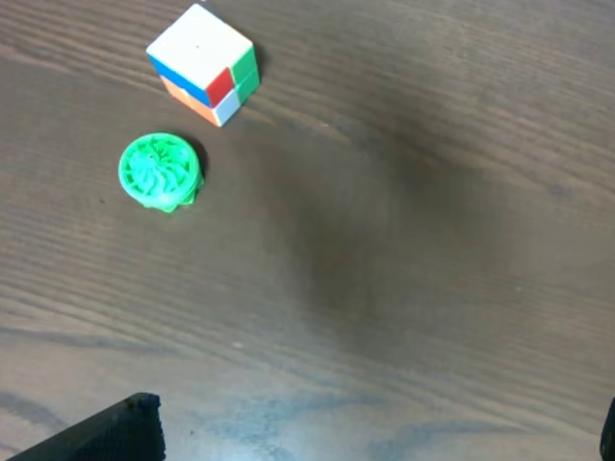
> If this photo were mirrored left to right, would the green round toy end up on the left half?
no
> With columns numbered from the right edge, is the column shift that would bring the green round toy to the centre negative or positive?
negative
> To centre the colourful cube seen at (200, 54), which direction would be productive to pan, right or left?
left
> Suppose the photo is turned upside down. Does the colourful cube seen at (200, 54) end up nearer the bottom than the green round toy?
yes
